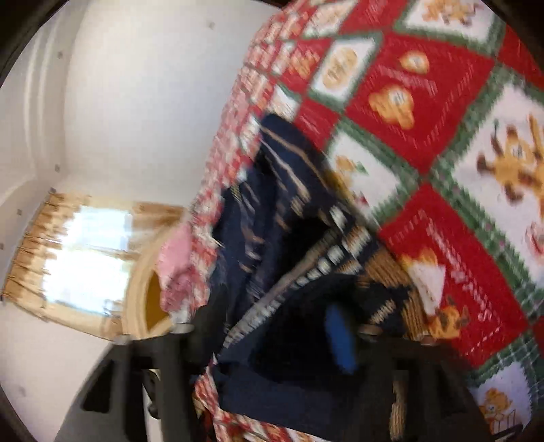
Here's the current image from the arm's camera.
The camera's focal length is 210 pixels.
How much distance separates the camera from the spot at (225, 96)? About 1.76 meters.
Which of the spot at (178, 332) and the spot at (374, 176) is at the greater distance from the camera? The spot at (374, 176).
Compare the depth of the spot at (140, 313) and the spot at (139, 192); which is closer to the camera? The spot at (140, 313).
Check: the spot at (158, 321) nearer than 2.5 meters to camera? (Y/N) Y.
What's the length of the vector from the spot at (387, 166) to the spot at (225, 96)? About 2.22 meters.
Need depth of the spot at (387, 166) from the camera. About 0.11 meters.
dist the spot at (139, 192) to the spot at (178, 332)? About 2.67 meters.
